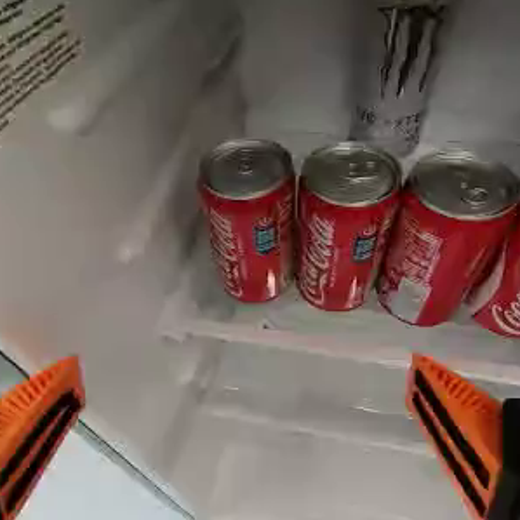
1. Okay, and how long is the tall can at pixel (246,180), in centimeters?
10.8 cm
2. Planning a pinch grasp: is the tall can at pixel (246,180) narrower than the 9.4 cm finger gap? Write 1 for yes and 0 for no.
1
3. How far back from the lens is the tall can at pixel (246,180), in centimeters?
23.3 cm
